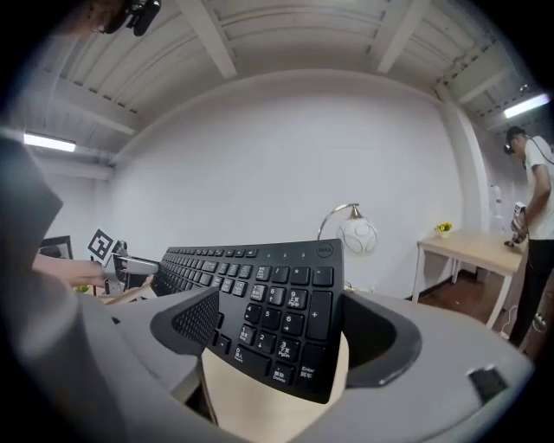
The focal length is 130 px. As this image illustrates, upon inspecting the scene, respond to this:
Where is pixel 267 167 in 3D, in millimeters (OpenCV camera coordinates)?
(-97, -444, 996)

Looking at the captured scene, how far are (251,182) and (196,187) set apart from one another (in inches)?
20.13

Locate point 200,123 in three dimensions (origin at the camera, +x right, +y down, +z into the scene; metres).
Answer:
(-0.811, -1.026, 1.030)

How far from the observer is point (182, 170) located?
3.404 ft

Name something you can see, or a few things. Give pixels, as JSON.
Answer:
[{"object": "keyboard", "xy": [259, 294]}]

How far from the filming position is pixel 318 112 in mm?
961

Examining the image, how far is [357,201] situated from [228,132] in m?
1.265

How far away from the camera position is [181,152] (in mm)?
1038

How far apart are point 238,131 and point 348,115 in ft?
3.422

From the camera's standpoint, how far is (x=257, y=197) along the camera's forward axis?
100.5cm

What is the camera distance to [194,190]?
3.380 feet

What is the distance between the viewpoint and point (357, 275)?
0.966 meters

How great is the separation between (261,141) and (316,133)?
472 millimetres

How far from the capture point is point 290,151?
3.218ft

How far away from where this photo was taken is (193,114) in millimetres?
1035
